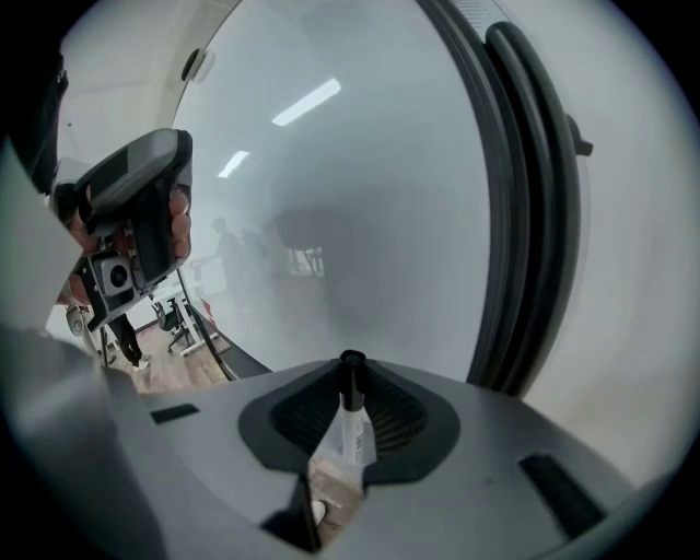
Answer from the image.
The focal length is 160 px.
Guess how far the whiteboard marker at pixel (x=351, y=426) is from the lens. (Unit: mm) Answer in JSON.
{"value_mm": 106}
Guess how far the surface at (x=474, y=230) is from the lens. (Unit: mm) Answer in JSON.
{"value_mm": 73}
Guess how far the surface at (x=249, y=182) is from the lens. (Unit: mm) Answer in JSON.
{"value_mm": 144}
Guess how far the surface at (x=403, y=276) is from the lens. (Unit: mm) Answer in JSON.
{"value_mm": 101}
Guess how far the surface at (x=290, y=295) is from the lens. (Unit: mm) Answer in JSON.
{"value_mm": 163}
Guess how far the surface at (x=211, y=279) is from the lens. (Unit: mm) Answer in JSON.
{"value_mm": 299}
